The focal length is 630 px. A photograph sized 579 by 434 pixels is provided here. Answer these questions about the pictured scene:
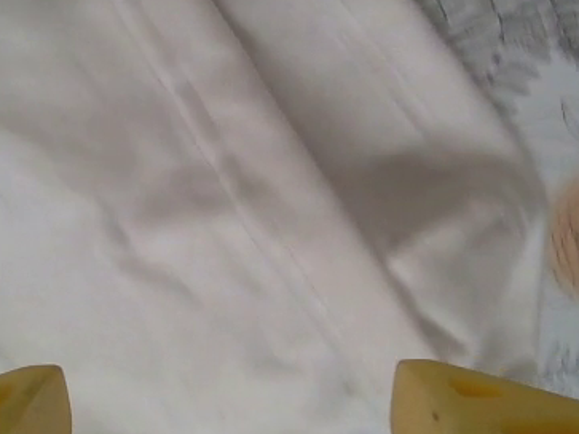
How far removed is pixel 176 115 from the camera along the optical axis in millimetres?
161

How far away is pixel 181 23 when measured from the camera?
0.154 meters

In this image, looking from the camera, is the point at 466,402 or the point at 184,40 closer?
the point at 466,402

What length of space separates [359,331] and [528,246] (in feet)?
0.172

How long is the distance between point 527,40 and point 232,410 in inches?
5.18

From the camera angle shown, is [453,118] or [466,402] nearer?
[466,402]

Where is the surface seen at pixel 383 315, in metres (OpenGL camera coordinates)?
(0.026, -0.027, -0.184)

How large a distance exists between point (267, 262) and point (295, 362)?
3.2cm

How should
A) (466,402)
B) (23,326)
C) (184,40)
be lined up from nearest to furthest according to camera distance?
(466,402), (184,40), (23,326)

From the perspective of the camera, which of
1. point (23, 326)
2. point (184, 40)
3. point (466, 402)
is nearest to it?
point (466, 402)

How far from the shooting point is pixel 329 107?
16.4 centimetres

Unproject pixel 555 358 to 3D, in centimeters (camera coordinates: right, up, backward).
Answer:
(7.6, -4.0, -19.3)

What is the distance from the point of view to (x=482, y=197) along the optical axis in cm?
17.5

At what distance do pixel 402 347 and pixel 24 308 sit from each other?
0.109 m

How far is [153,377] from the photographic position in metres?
0.184

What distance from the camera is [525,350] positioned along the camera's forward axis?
0.627 ft

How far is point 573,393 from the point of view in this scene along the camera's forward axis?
0.197m

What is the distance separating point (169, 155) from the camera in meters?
0.164

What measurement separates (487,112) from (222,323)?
3.64 inches

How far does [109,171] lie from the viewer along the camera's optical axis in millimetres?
164

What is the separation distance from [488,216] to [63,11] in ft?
0.414

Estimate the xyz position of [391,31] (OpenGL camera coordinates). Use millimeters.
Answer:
(26, 48, -159)
